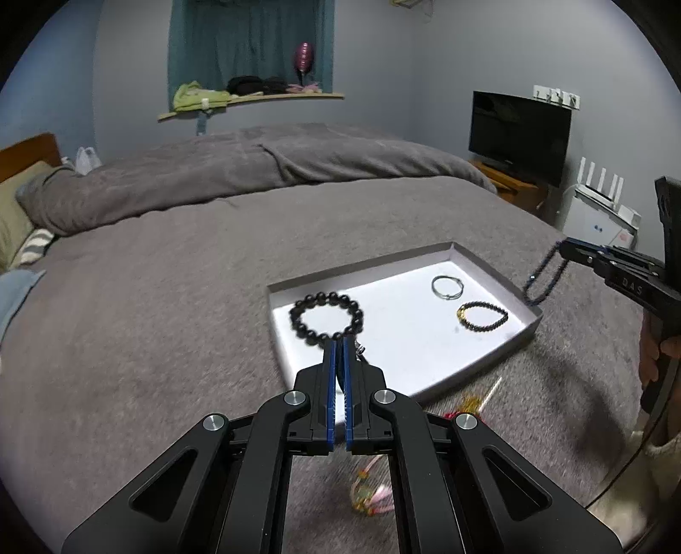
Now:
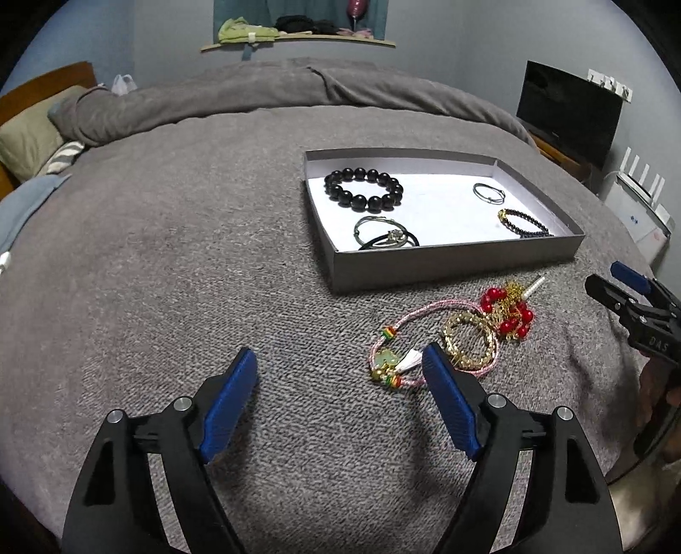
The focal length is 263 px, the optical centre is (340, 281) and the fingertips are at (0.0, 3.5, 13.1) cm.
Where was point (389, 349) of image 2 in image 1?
[364, 485]
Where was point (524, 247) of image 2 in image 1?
[478, 366]
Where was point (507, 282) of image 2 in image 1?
[464, 398]
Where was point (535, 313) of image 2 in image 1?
[491, 418]
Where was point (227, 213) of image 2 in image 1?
[207, 359]
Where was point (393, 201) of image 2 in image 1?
[355, 331]
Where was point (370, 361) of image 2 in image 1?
[351, 497]
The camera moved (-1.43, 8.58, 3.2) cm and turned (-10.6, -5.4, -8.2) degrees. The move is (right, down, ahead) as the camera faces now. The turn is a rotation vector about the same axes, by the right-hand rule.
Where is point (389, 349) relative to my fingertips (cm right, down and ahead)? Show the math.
Same point in image 1: (364, 485)
Lens distortion: too large to triangulate
Depth: about 14.6 cm
Right of the camera = (x - centre x) * depth / focal length = (389 - 340) * 14.6 / 263 = 2.7 cm
Down from the camera = (y - centre y) * depth / focal length = (349 - 281) * 14.6 / 263 = 3.8 cm
Offset = (right, down, depth) - fingertips = (2.7, 3.8, 14.6) - (0.0, 3.5, 13.1) = (2.7, 0.3, 1.5) cm
Between the fingers? maybe
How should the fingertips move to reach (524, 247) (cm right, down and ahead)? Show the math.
Same point in image 1: (478, 366)
Lens distortion: too large to triangulate
Depth: about 17.9 cm
Right of the camera: about 15.4 cm
Down from the camera: about -2.8 cm
Offset = (right, down, depth) - fingertips = (15.4, -2.8, 17.9) - (0.0, 3.5, 13.1) = (15.4, -6.3, 4.8) cm
Between the fingers? no
